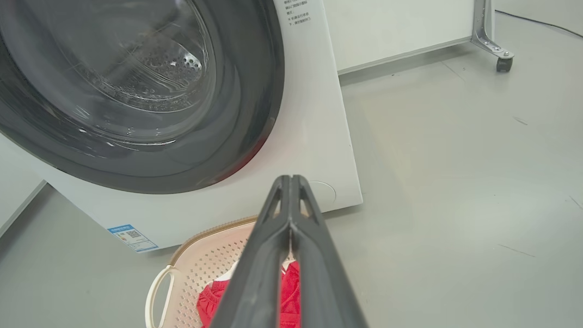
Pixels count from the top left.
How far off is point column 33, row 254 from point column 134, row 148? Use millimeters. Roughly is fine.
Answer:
892 millimetres.
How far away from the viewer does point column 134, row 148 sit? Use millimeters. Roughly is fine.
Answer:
484 millimetres.
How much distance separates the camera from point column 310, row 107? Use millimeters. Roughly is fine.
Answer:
451 millimetres.
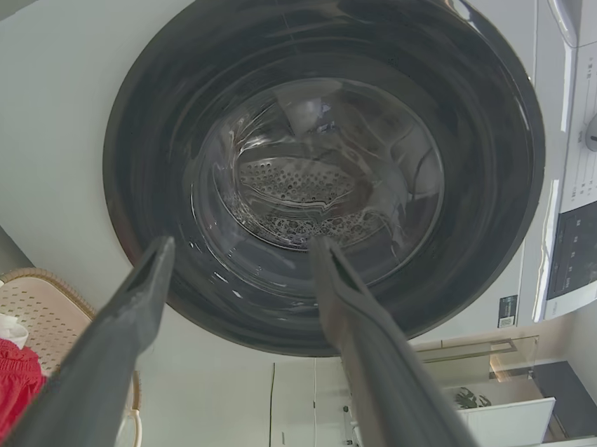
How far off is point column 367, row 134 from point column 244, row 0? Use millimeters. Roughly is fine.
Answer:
192 millimetres.
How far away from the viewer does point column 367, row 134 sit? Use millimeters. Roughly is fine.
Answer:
410 millimetres.
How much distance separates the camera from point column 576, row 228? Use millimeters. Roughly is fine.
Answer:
507 millimetres.
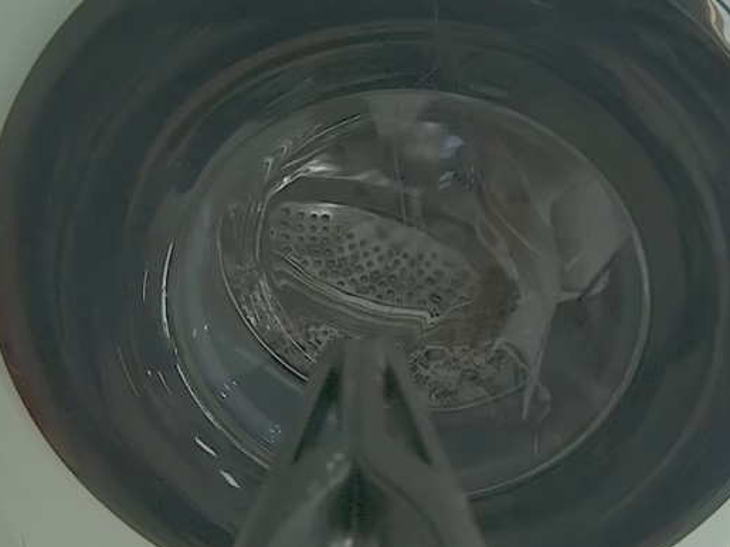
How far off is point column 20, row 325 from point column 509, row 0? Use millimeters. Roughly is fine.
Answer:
325 millimetres.
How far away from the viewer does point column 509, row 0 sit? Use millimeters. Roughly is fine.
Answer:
334 millimetres.
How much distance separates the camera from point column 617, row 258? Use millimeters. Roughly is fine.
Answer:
400 millimetres.
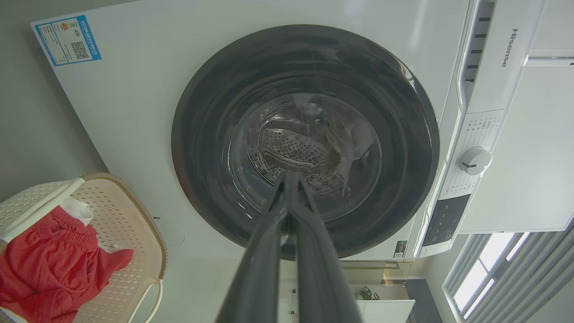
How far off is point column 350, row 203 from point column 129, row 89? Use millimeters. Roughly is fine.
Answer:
478 millimetres.
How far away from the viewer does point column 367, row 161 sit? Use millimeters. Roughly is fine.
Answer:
416 millimetres.
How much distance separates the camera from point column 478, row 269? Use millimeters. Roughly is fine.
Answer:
1786 millimetres.
